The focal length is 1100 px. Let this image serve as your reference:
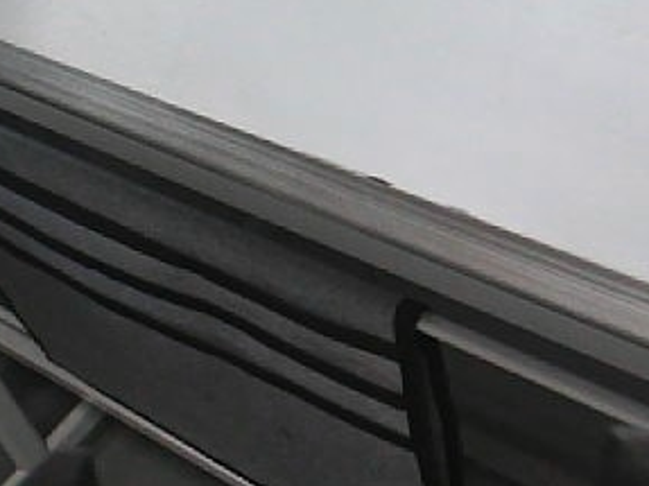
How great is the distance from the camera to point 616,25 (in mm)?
323

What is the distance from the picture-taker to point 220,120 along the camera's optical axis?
0.428 m

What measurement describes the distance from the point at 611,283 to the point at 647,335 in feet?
0.064

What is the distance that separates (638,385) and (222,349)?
26.4cm

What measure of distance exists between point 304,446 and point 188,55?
30.5 cm

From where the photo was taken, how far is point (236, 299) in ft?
1.896

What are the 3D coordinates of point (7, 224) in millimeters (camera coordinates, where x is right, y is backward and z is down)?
(-201, -709, -12)

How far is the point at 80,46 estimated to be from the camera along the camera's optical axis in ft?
1.523

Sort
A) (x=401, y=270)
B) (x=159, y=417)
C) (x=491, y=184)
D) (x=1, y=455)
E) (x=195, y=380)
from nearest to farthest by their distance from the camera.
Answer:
(x=491, y=184), (x=401, y=270), (x=195, y=380), (x=159, y=417), (x=1, y=455)

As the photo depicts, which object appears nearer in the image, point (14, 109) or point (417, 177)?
point (417, 177)

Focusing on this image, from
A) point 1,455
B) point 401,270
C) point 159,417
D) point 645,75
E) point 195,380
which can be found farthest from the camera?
point 1,455

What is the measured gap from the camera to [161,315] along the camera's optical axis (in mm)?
652

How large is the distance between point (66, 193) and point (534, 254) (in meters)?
0.338

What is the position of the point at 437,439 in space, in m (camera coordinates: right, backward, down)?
(0.057, -0.560, 0.099)

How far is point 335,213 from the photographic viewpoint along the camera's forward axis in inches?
15.88

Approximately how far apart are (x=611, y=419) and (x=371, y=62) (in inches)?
7.58

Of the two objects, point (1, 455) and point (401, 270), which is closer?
point (401, 270)

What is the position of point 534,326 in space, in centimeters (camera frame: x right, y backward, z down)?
(7.7, -40.3, 3.1)

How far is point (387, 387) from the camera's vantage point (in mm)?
537

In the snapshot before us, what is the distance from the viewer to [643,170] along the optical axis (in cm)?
33.0

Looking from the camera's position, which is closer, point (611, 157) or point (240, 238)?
point (611, 157)

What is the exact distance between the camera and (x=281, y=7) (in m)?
0.397

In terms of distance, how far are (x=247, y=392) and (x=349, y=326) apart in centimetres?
15.3
